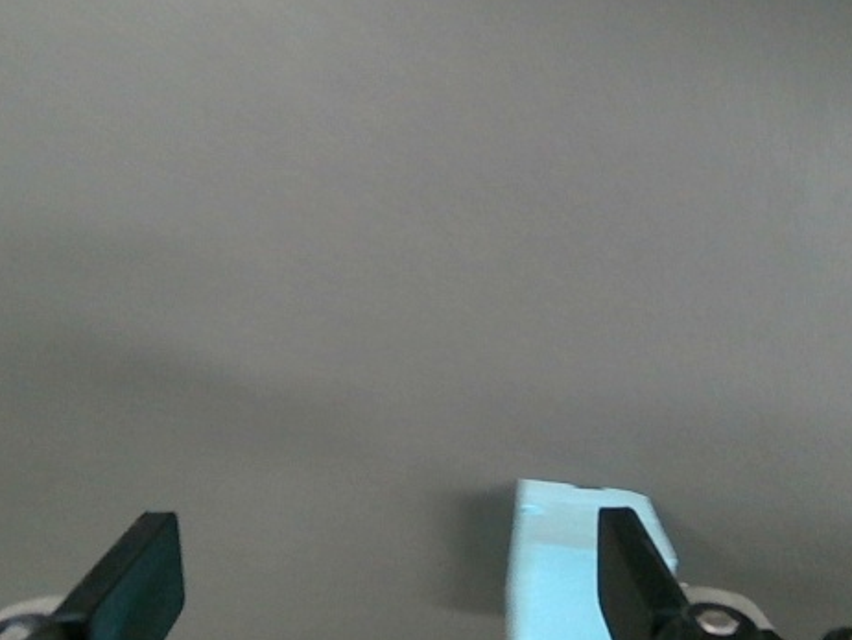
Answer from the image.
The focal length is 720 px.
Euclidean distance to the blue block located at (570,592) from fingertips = 149 millimeters.
